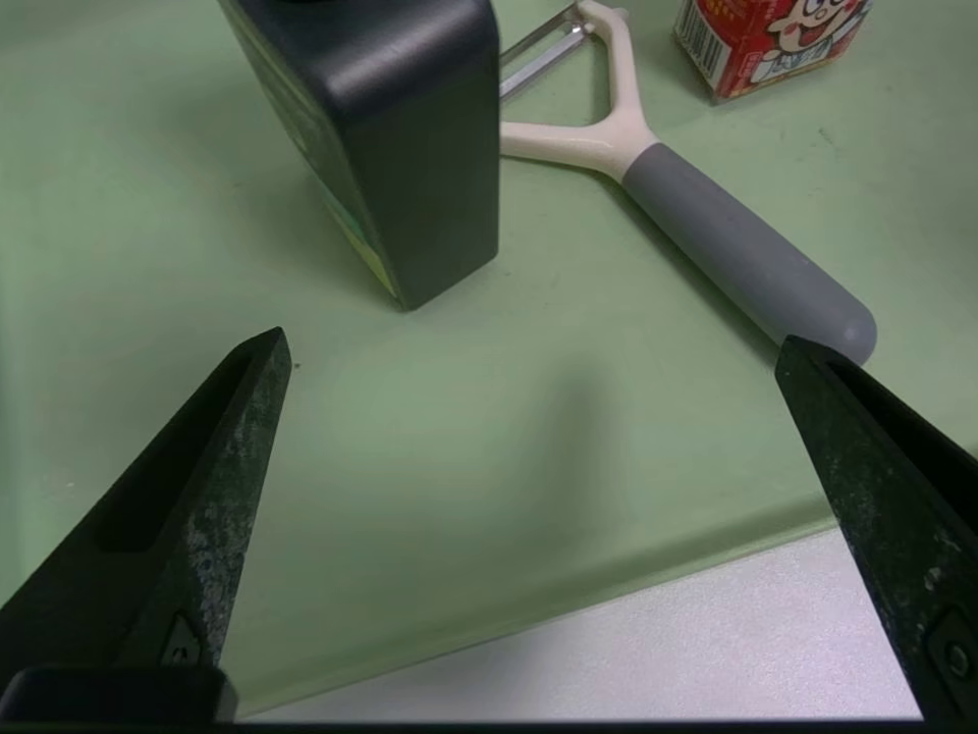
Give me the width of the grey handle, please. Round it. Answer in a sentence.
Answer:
The grey handle has a width of 2 cm.
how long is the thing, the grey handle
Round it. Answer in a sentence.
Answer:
In the real world, the longest dimension of the grey handle is about 9 cm.
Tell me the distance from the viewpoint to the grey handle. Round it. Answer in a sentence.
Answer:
The camera is separated from the grey handle by 18 cm.
